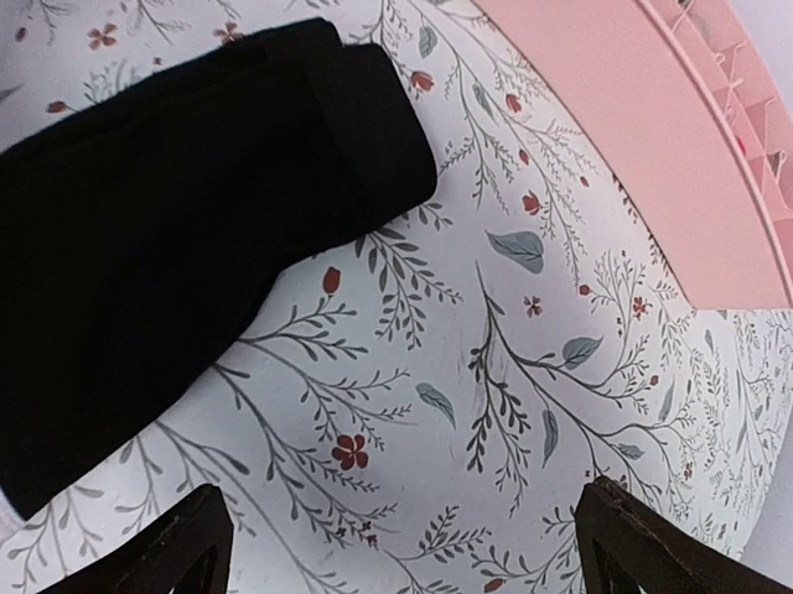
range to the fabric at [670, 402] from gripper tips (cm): 22.2
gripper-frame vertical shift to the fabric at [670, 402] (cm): down 7.4
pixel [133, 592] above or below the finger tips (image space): below
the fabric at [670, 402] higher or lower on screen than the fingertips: higher
